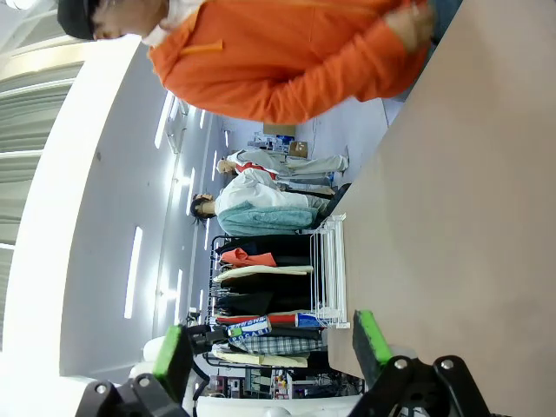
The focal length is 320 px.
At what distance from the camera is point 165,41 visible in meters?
0.551

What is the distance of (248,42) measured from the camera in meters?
0.542

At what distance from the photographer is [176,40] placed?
546mm

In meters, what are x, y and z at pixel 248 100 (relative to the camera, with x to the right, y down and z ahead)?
(-0.052, -0.241, 0.615)

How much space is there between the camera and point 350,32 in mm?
518

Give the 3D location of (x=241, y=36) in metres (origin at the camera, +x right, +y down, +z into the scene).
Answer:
(-0.062, -0.350, 0.538)

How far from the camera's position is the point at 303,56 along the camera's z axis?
562 mm

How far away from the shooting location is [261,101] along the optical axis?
609 mm

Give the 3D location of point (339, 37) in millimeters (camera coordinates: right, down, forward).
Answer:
(125, -343, 527)

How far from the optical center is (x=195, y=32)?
54.1cm

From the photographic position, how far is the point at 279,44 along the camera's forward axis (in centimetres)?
54.4

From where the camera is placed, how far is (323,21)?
0.507m
